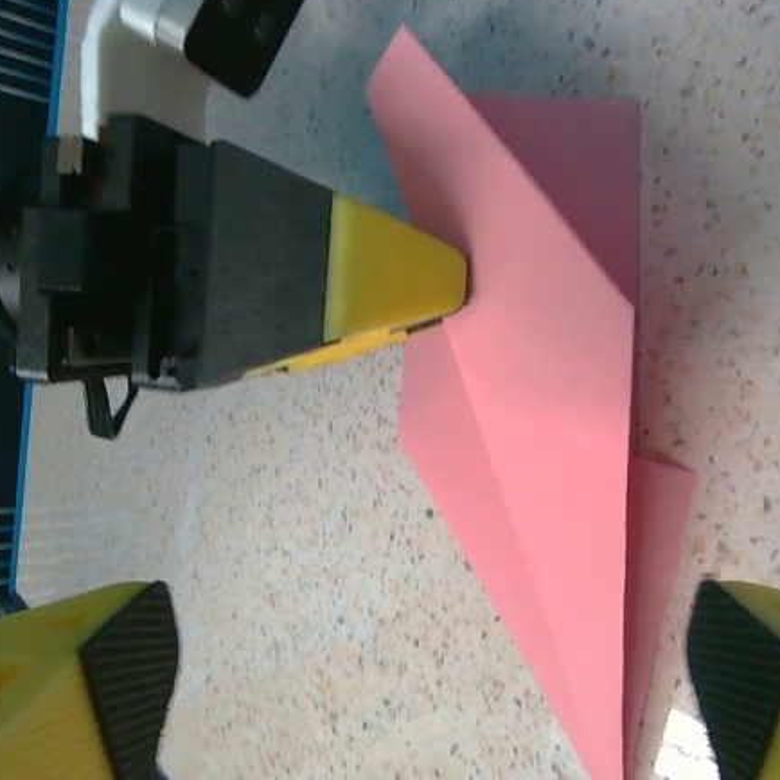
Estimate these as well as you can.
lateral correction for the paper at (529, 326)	right
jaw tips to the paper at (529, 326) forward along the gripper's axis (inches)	3.6
